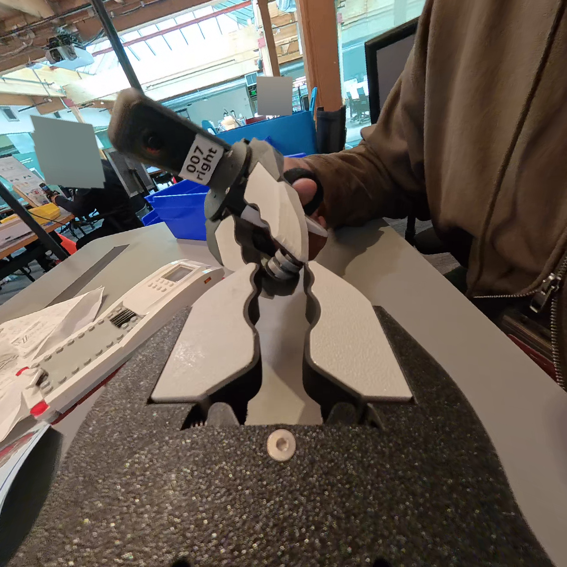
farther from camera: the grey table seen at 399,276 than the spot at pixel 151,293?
yes
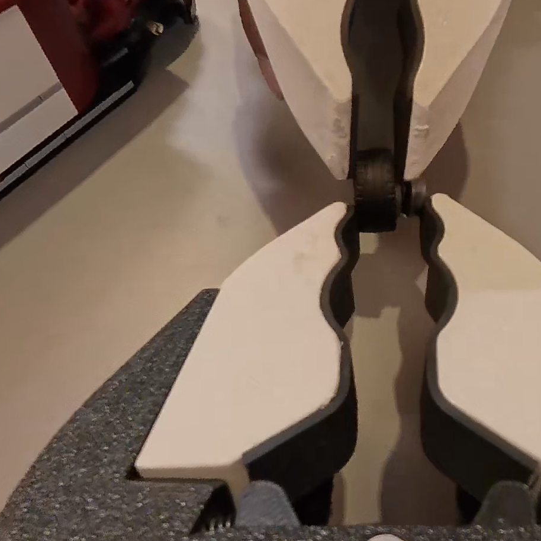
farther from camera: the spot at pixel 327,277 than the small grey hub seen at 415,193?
no
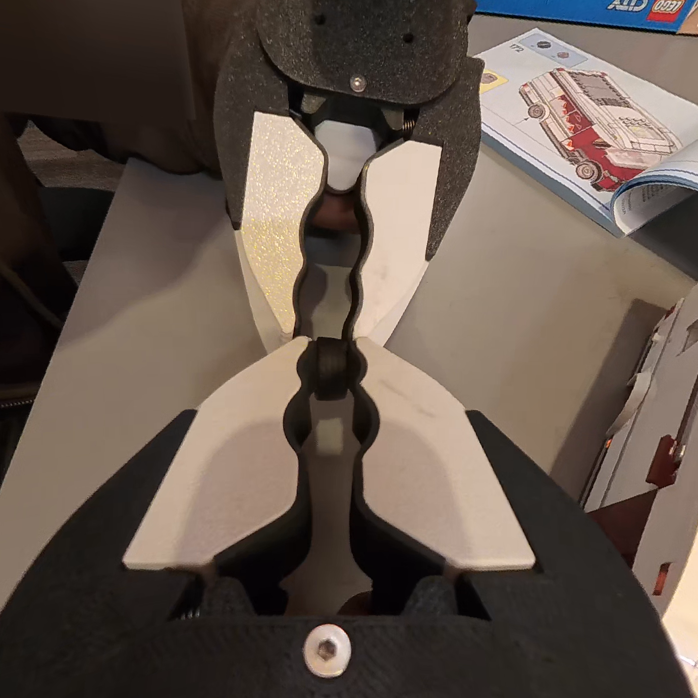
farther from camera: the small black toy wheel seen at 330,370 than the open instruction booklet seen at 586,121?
no
